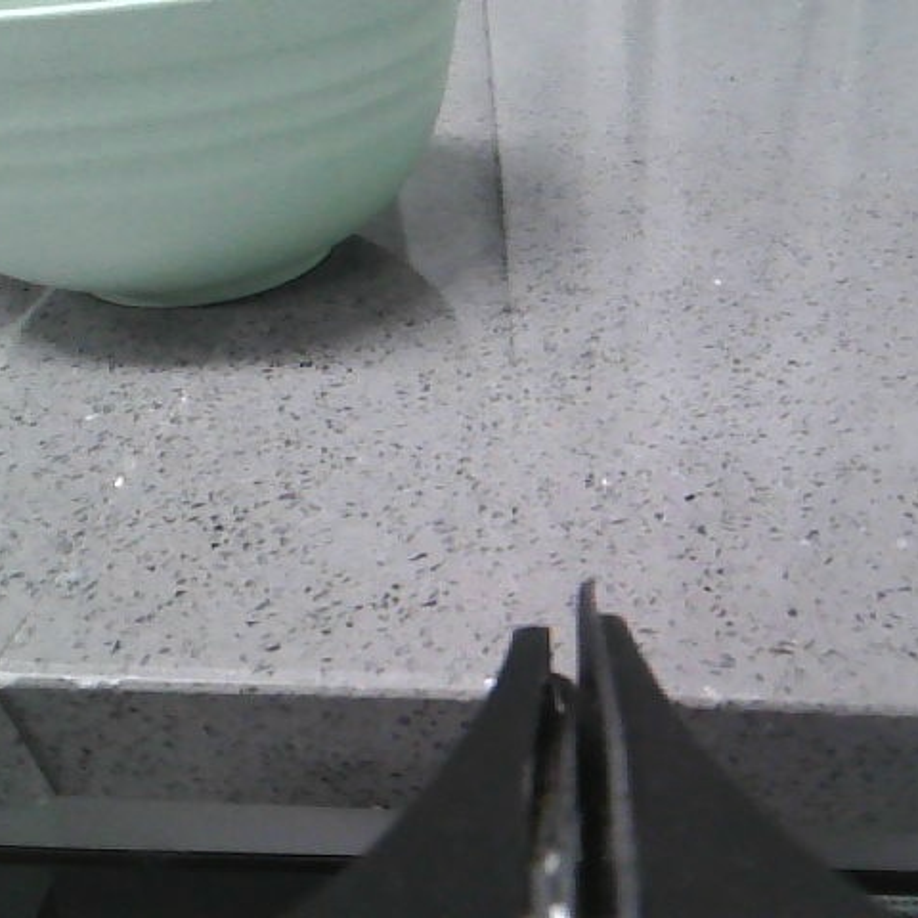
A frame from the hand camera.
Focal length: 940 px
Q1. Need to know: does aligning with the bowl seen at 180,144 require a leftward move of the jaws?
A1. Yes.

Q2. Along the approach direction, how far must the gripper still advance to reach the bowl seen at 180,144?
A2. 13.5 cm.

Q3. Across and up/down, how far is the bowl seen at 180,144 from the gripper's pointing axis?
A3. Left 9.2 cm, up 5.7 cm.

